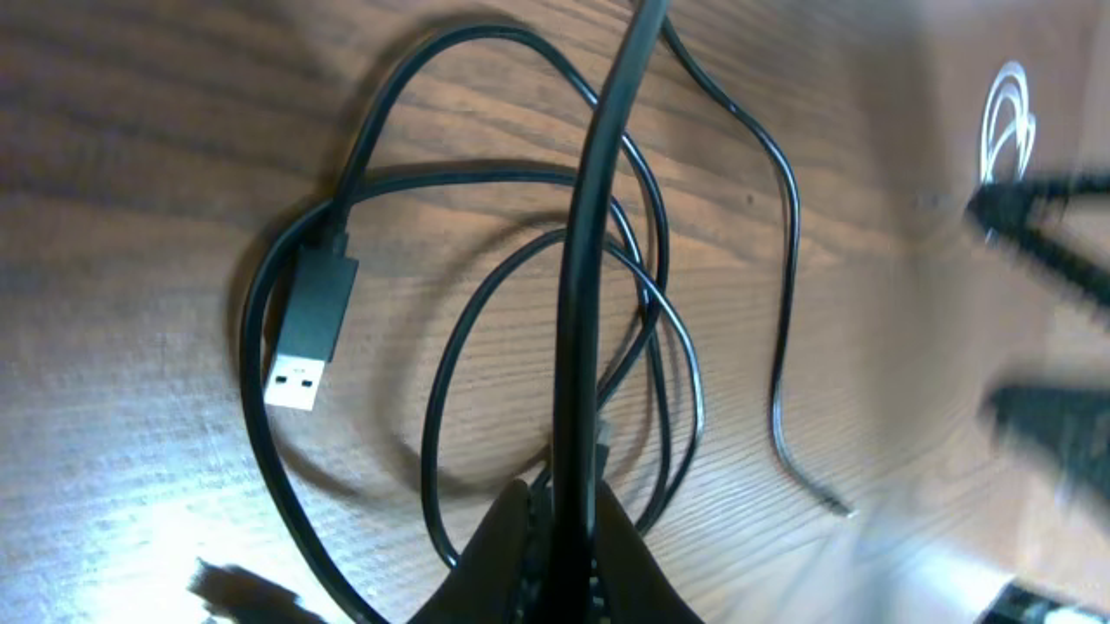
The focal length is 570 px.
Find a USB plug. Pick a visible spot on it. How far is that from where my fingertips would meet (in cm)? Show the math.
Where the fingertips would meet: at (553, 512), depth ~ 9.5 cm
USB plug: at (311, 338), depth ~ 14.0 cm
Forward = object depth - fingertip depth = 14.0 - 9.5 = 4.5 cm
Right of the fingertips ~ -6.1 cm
Down from the fingertips ~ -2.7 cm
Distance = sqrt(forward**2 + right**2 + down**2) = sqrt(4.5**2 + (-6.1)**2 + (-2.7)**2) = 8.0 cm
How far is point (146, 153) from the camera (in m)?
0.119
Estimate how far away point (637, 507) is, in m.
0.239
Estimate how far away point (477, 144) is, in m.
0.169
